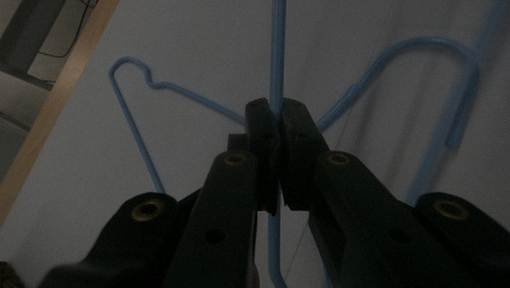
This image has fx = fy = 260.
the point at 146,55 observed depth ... 24.9 centimetres.
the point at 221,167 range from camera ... 7.7 centimetres.
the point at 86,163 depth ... 23.9 centimetres.
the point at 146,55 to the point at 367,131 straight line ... 21.1 centimetres.
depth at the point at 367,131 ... 14.0 centimetres.
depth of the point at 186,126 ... 19.9 centimetres.
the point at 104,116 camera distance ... 24.9 centimetres.
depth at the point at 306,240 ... 13.7 centimetres.
